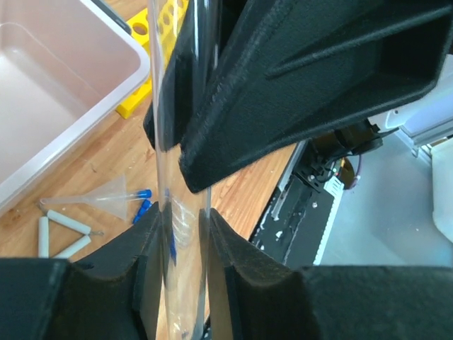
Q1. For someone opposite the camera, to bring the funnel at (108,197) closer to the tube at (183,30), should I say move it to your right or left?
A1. left

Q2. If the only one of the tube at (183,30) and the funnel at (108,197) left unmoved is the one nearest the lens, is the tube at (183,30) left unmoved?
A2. yes

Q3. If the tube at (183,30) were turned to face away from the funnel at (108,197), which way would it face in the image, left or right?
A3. right

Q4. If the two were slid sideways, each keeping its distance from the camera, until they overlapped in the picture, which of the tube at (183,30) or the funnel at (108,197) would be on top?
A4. the tube

